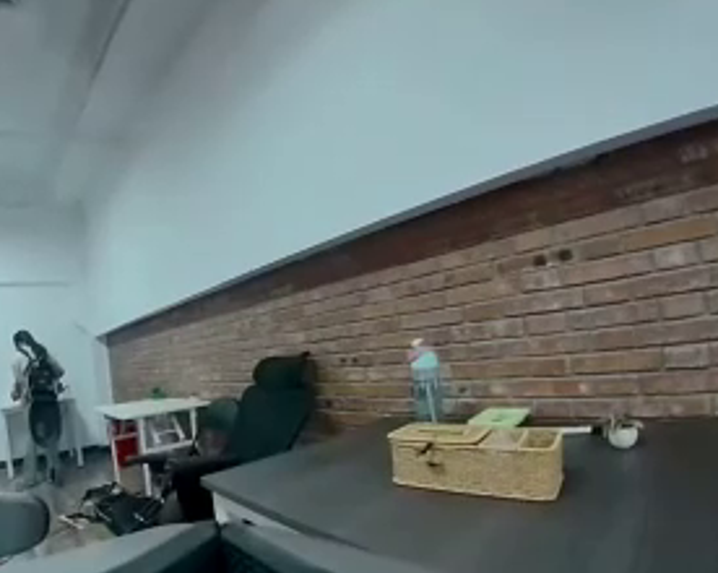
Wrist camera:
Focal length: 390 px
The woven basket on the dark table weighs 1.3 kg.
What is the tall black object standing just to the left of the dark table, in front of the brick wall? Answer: It is a black office chair with a headrest.
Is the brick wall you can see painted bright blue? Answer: No, the bricks are reddish-brown.
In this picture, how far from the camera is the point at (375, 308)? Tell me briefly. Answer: Relative to the camera, the point at (375, 308) sits at a depth of 5.1 ft.
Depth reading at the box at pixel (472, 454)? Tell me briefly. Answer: The box at pixel (472, 454) sits 2.2 ft from the camera.
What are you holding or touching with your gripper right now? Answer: I can't see my gripper holding or touching anything.
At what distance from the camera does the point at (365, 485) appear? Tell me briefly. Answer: The camera is separated from the point at (365, 485) by 2.5 ft.
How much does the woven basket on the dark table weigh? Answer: 1.3 kg
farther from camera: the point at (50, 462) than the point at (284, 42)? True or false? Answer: true
